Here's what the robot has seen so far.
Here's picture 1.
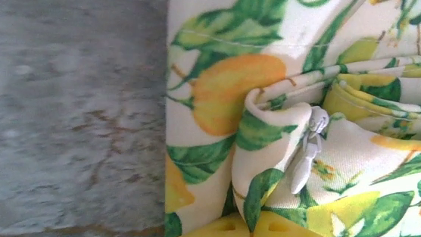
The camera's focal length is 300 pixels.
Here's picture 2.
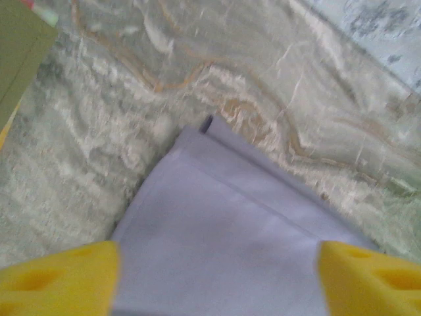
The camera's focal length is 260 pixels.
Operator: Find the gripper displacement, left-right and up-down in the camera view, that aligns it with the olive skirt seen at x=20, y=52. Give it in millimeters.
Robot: 104 mm left; 64 mm up
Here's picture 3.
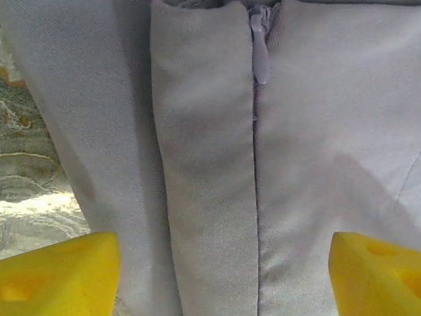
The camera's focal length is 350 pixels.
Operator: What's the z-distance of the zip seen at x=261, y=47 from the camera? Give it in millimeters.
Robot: About 84 mm
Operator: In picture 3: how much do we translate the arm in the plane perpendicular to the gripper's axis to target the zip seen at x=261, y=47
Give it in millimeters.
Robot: 9 mm right; 51 mm up
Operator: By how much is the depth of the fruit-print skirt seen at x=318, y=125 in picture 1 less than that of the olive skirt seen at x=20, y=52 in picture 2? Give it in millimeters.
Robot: 59 mm
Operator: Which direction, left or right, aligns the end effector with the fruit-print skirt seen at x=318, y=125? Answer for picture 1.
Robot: Right
